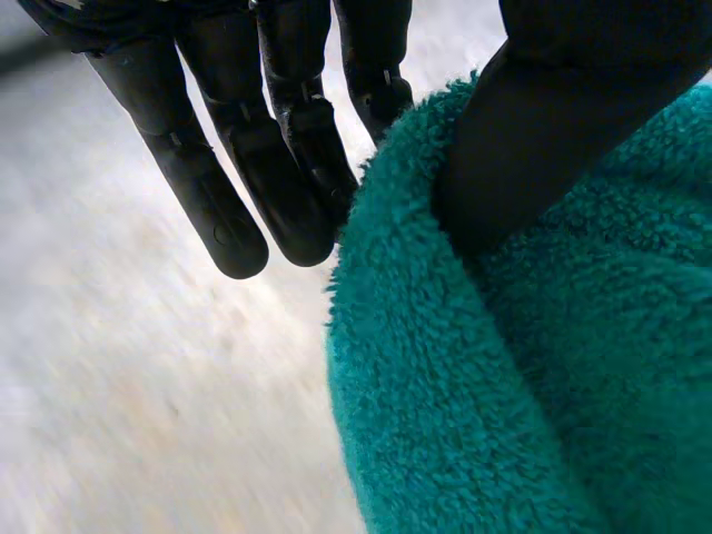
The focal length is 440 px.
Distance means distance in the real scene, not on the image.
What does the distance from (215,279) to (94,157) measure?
438 millimetres

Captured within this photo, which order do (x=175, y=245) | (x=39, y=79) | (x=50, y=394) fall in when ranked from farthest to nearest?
(x=39, y=79) → (x=175, y=245) → (x=50, y=394)

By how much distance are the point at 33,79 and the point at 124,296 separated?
2.564ft

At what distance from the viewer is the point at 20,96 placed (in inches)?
39.87

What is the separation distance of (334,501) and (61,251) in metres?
0.582

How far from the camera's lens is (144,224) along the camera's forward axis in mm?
722

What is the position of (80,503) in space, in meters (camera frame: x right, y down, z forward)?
(-0.311, 0.262, 0.487)

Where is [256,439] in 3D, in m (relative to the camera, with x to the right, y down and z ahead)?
(-0.117, 0.197, 0.506)

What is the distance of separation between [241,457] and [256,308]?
0.194 meters

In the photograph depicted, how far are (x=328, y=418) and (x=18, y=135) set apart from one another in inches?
36.13

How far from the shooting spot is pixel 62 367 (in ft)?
1.917

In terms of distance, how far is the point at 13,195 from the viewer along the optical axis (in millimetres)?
790

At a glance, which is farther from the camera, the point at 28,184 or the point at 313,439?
the point at 28,184

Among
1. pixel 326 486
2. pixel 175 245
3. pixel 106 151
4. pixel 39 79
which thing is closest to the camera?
pixel 326 486

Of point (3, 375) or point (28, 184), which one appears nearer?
point (3, 375)

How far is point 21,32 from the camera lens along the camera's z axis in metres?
1.180

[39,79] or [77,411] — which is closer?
[77,411]

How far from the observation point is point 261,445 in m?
0.502

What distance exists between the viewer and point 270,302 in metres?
0.608

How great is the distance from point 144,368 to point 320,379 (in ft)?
0.781

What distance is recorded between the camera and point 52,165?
842 millimetres

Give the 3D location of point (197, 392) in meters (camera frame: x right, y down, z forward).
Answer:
(-0.200, 0.153, 0.547)

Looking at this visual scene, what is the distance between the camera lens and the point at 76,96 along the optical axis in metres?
0.986
